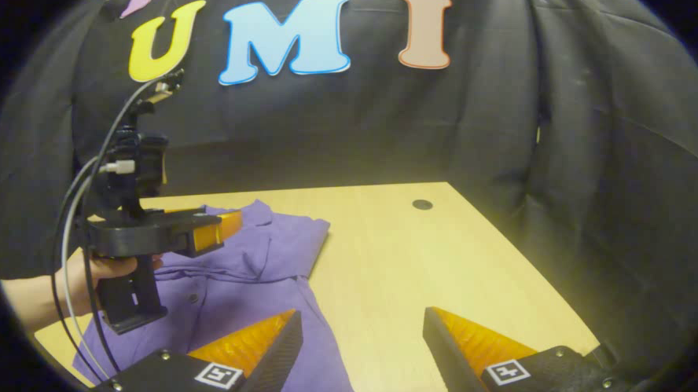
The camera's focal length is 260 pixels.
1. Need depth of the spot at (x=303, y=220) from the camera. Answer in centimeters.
about 50.5cm
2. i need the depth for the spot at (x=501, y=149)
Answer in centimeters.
about 63.0cm
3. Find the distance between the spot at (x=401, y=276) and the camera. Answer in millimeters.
about 373mm
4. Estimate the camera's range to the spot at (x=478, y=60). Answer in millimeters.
about 551mm
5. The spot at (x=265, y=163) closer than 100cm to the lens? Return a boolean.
true
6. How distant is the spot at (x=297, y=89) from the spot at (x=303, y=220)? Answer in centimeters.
about 36.8cm
